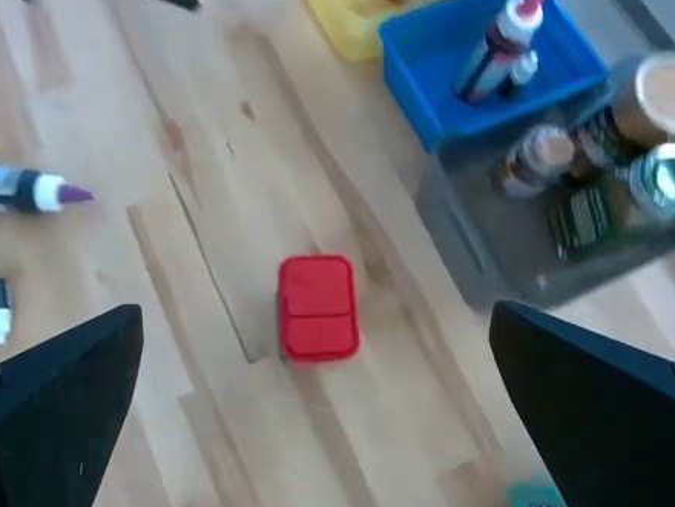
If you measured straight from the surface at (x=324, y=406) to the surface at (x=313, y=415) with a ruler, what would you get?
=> 0.4 inches
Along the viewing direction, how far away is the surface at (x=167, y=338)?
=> 14.5 inches
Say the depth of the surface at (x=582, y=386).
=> 3.4 inches
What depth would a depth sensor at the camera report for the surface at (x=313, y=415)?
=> 14.5 inches
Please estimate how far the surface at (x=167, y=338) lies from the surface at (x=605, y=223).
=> 12.8 inches
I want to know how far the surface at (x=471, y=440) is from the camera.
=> 14.9 inches
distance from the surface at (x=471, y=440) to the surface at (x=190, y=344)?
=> 8.6 inches
